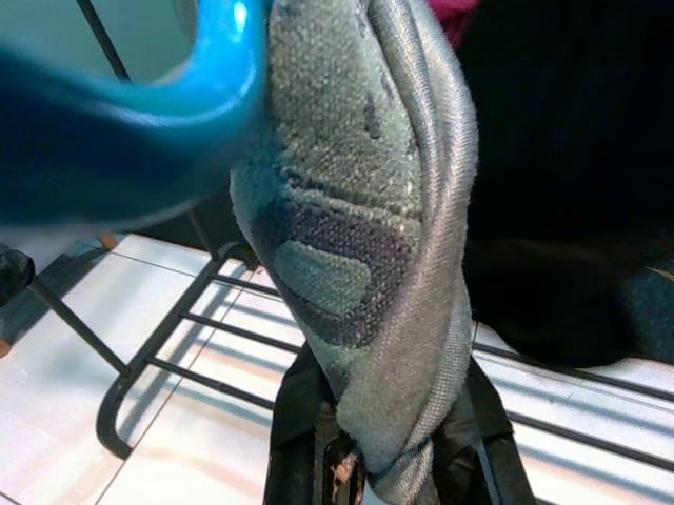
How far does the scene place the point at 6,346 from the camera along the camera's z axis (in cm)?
94.4

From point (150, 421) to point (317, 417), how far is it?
0.854m

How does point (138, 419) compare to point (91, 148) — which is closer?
point (91, 148)

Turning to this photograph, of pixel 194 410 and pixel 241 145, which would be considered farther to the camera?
pixel 194 410

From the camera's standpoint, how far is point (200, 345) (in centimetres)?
87.6

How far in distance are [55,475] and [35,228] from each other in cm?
91.2

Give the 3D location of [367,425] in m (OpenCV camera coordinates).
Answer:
(0.004, 0.027, 0.064)

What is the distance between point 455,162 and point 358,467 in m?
0.049

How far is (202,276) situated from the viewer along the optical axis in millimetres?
818

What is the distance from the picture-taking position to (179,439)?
0.759 m

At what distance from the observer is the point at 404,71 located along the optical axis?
0.199 ft

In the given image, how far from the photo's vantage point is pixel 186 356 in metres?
0.864

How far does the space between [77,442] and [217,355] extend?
11.33 inches

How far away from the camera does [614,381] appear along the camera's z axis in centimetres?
70.0

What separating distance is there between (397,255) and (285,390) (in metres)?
0.033

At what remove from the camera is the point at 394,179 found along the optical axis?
0.060m

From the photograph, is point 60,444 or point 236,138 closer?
point 236,138

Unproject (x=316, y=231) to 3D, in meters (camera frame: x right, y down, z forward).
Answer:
(-0.003, -0.002, 0.061)

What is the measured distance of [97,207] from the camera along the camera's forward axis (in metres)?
0.055

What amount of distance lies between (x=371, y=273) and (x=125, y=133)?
41 mm

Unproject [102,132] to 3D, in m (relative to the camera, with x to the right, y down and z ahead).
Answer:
(-0.037, -0.019, 0.067)
